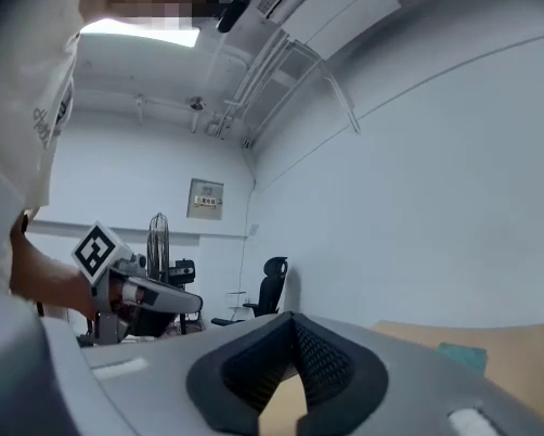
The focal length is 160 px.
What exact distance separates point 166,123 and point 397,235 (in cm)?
290.3

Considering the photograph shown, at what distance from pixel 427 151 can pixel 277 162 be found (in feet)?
5.054

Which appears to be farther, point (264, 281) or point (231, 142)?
point (231, 142)

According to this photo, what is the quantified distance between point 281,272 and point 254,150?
2012mm

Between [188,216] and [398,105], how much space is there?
2.295 meters

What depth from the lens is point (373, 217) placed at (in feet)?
2.831

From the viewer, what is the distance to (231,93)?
75.09 inches

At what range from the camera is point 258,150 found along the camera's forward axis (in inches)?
97.41

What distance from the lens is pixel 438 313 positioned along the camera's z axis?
450 mm

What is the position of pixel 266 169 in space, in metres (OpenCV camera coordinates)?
(-0.086, -0.647, 2.193)

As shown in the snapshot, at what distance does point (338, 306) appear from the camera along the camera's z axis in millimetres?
968

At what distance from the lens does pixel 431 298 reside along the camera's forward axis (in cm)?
49.9

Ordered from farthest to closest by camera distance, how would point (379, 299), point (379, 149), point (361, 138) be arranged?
point (361, 138) → point (379, 149) → point (379, 299)

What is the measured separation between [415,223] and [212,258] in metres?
2.088

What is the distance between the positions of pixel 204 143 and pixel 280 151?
1153 mm

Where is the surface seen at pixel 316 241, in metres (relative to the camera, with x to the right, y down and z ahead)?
(0.353, 0.182, 1.249)

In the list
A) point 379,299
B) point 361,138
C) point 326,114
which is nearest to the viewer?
point 379,299

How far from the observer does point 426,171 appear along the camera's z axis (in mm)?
618

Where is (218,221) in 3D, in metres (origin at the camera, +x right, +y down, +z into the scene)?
(-0.707, 0.043, 2.150)

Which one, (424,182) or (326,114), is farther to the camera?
(326,114)

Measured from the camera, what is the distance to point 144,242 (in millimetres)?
1703

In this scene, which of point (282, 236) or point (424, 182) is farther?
point (282, 236)

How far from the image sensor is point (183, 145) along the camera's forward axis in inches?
82.87
